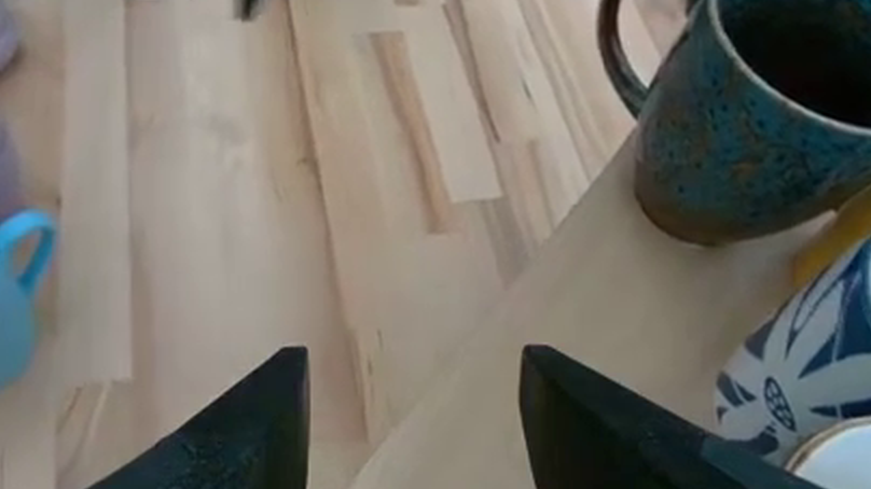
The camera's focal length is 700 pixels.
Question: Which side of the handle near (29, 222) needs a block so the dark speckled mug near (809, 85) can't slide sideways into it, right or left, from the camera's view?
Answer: right

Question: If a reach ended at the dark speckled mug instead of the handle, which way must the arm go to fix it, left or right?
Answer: left

